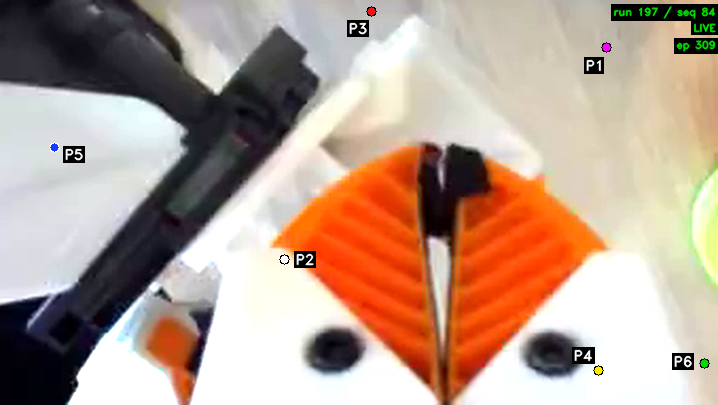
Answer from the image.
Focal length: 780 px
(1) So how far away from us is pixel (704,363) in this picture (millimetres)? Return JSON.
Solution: {"value_mm": 440}
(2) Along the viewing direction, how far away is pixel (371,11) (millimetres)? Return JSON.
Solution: {"value_mm": 378}
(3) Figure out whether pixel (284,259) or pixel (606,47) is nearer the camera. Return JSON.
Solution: {"value": "pixel (284,259)"}
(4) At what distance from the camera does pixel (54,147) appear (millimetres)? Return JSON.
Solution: {"value_mm": 183}
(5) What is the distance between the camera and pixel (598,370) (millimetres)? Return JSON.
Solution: {"value_mm": 132}
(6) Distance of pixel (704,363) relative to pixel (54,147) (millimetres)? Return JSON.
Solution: {"value_mm": 387}
